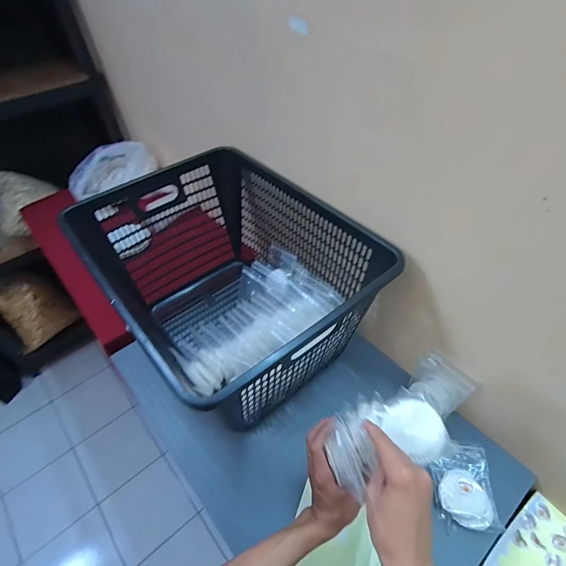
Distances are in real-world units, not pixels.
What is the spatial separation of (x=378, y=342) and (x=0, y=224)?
1.62 metres

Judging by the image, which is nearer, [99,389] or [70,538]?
[70,538]

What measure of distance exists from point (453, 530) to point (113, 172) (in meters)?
1.48

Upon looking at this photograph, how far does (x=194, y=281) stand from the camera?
95.6 centimetres

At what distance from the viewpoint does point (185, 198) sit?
2.808ft

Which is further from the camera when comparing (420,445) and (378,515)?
(420,445)

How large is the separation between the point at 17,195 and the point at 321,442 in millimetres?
1595

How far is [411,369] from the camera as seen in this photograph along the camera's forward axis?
0.71m

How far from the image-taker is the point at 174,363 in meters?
0.66

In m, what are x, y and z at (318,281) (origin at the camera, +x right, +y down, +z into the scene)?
(0.083, 0.000, 0.787)

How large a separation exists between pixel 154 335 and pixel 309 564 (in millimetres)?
604

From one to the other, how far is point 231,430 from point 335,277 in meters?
0.39

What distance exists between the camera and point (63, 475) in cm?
155.2

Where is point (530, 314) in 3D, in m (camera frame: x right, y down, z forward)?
(0.447, 0.059, 0.609)

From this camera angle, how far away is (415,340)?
69.6 cm

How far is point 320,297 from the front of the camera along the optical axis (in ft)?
2.53

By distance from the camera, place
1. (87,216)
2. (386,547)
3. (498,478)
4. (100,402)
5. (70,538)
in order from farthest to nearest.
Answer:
(100,402) → (70,538) → (87,216) → (498,478) → (386,547)

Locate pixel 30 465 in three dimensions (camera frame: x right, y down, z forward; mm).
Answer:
(-1172, 854, 1534)

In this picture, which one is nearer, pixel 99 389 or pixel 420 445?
pixel 420 445

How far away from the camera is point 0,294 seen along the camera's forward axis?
5.139ft

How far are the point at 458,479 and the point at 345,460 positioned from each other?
0.835 feet

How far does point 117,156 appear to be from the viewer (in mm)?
1303

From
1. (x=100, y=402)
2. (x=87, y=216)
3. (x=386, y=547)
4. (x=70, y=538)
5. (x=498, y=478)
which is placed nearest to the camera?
(x=386, y=547)
